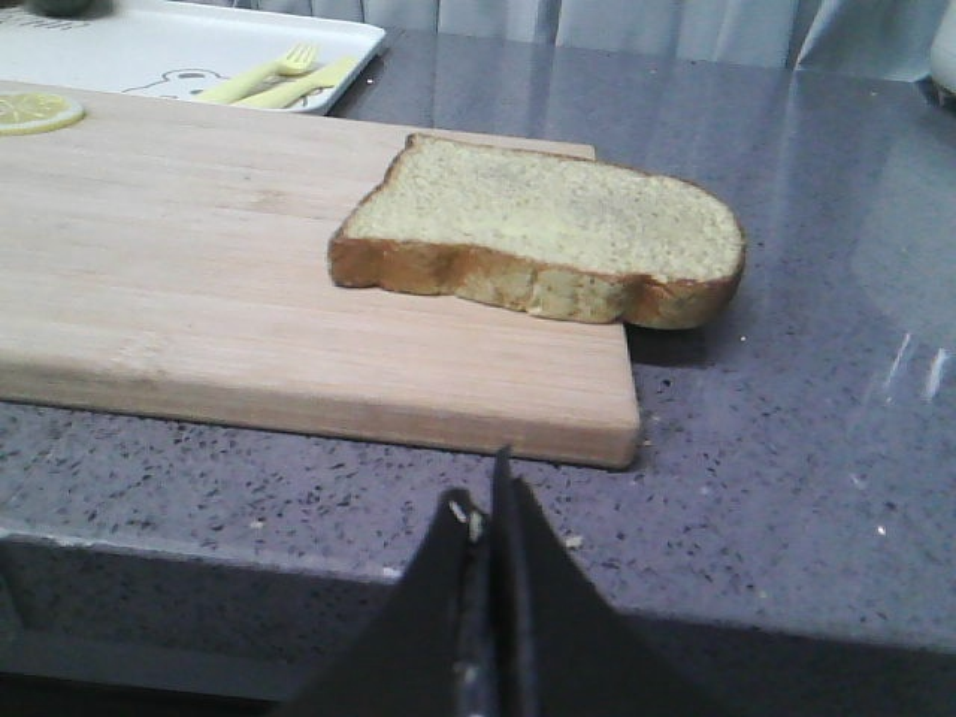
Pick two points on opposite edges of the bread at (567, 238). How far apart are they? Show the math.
Real size ~ 13.7 cm
Endpoints: (357, 206), (743, 265)
Apparent size = sqrt((743 - 357)**2 + (265 - 206)**2) = 390 px
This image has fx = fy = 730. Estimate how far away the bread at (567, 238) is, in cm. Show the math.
Depth = focal length * real size / apparent size = 730 * 13.7 / 390 = 25.6 cm
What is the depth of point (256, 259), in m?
0.26
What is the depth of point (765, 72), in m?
0.69
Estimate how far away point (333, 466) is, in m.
0.20
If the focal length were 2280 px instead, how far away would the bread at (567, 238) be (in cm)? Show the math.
Depth = focal length * real size / apparent size = 2280 * 13.7 / 390 = 80.1 cm
